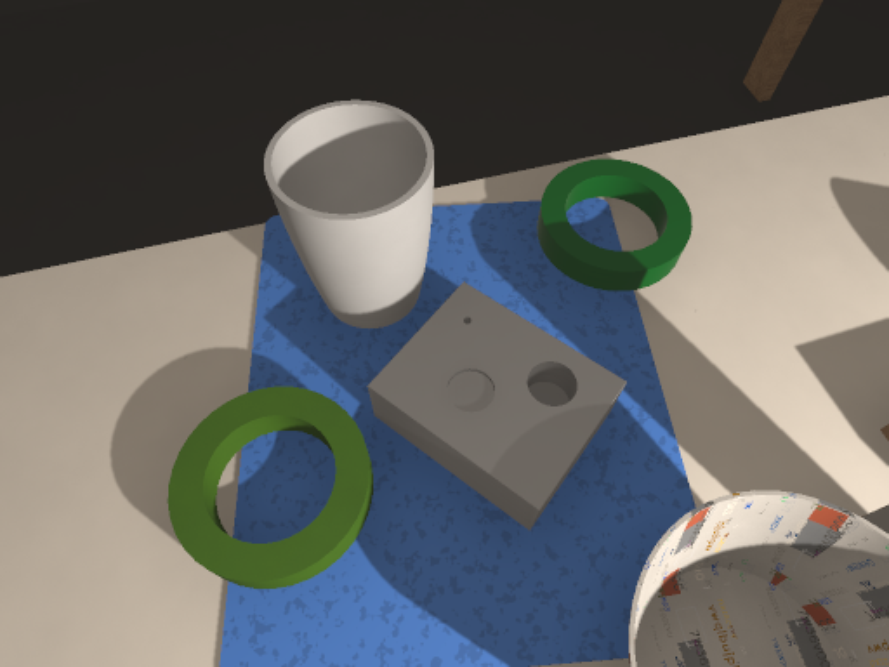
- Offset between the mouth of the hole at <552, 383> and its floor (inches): 1.1
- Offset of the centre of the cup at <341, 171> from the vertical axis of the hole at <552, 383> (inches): 6.1
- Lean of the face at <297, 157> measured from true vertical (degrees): 2
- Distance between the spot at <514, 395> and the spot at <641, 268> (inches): 5.8
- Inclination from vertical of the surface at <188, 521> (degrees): 90
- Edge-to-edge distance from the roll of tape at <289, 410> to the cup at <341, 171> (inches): 2.4
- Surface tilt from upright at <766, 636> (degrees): 90
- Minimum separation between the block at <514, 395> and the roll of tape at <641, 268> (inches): 3.0
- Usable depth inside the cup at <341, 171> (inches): 4.9
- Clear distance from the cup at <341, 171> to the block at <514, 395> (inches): 1.0
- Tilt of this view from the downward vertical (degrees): 31
